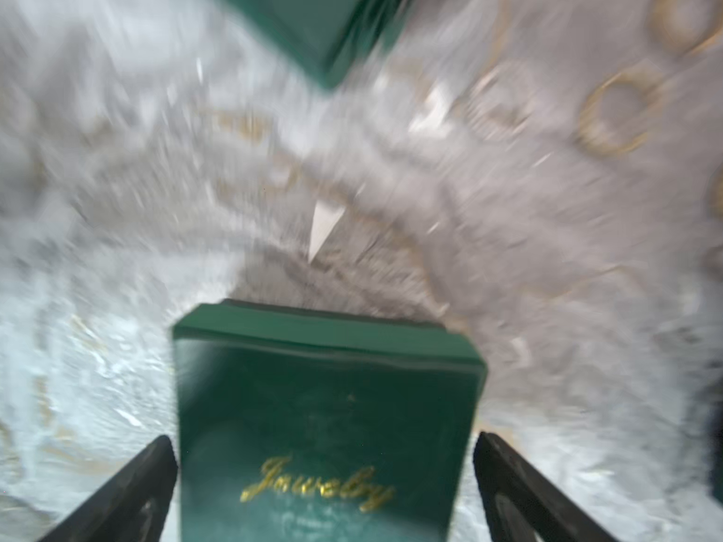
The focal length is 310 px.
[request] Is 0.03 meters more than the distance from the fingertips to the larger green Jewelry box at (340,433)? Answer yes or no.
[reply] Yes.
